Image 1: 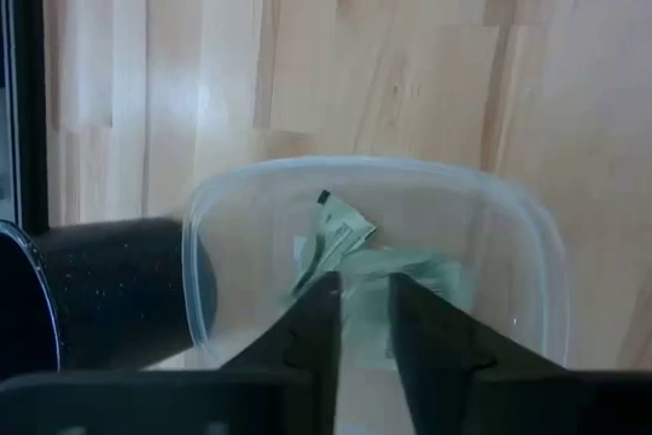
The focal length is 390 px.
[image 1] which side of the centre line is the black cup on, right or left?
Left
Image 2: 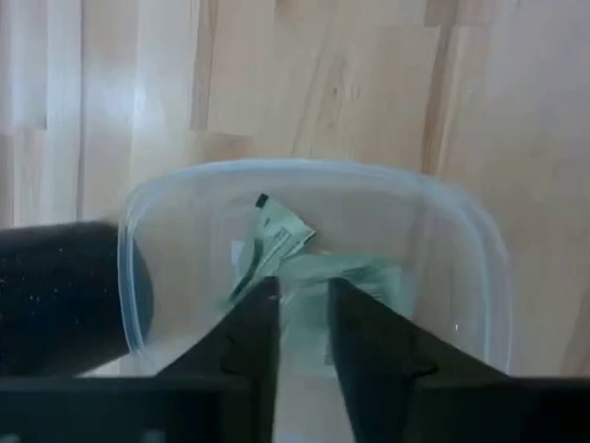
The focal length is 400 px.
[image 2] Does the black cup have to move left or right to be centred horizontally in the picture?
Right
